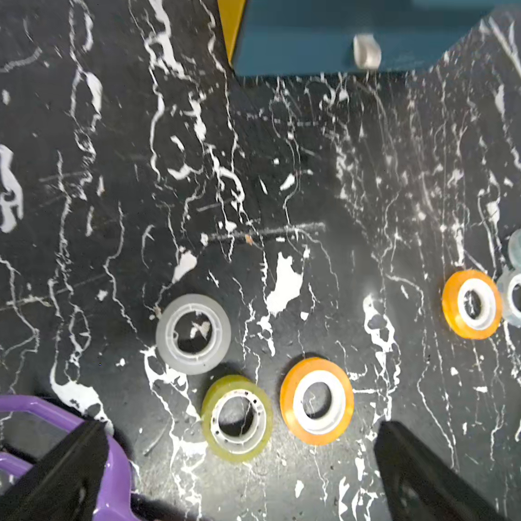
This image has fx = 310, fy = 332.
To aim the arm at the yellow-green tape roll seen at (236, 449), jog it 0 cm left and 10 cm down.
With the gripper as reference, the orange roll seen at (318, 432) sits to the right.
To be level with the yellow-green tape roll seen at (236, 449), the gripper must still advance 6 cm.
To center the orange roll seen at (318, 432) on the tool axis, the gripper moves 5 cm right and 10 cm down.
